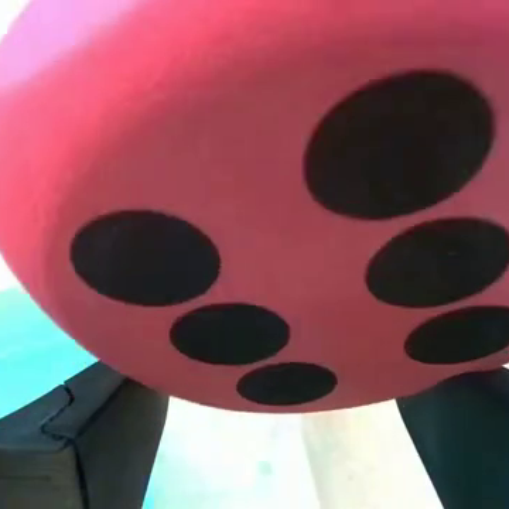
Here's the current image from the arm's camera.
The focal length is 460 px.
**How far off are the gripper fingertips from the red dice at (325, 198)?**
That's about 6.5 cm.

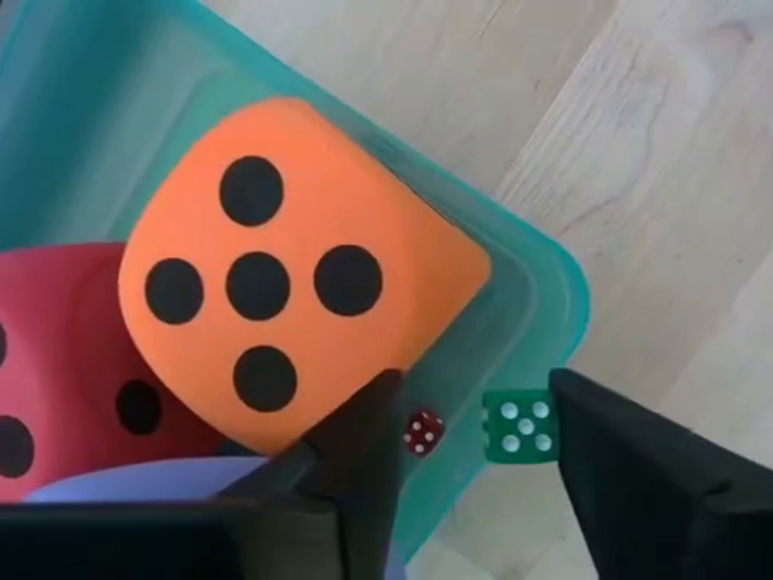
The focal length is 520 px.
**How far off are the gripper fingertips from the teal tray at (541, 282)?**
That's about 9.4 cm.

